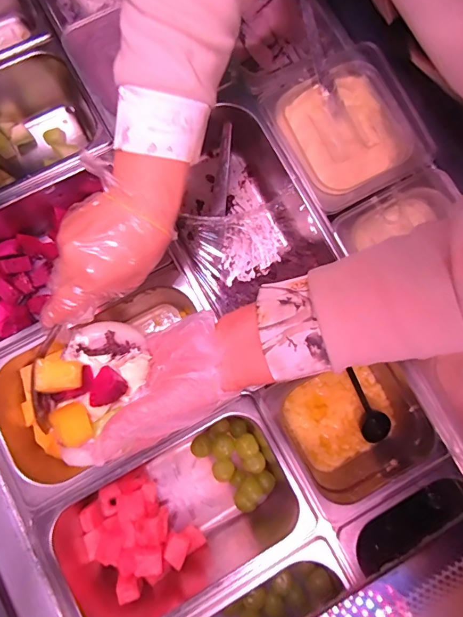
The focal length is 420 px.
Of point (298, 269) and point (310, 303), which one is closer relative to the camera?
point (310, 303)

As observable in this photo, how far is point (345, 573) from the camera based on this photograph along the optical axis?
451mm

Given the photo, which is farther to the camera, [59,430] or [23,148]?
[23,148]

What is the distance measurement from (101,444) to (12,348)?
21.2cm

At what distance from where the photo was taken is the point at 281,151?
0.496 metres

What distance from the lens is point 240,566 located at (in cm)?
46.9

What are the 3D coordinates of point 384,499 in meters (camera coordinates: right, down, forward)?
(0.164, 0.202, 0.472)

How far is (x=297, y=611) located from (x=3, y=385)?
43.8 centimetres

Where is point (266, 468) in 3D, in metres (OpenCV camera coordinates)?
(0.044, 0.198, 0.544)

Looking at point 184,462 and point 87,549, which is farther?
point 184,462

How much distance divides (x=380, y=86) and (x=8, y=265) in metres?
0.516

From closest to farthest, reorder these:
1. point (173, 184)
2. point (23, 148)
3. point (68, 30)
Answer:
point (173, 184) < point (68, 30) < point (23, 148)

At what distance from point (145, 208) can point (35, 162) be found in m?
0.370

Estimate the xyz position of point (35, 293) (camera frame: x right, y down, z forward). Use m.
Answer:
(-0.256, -0.021, 0.544)

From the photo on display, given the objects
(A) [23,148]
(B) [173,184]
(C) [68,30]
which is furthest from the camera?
(A) [23,148]

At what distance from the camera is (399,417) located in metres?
0.554

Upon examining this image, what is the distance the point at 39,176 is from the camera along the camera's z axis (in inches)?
18.87

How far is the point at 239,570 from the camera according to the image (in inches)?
18.35

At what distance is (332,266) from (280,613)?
426 mm

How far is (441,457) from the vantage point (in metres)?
0.474

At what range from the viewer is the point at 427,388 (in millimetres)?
492

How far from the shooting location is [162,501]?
1.779ft

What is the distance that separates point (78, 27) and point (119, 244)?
363 mm
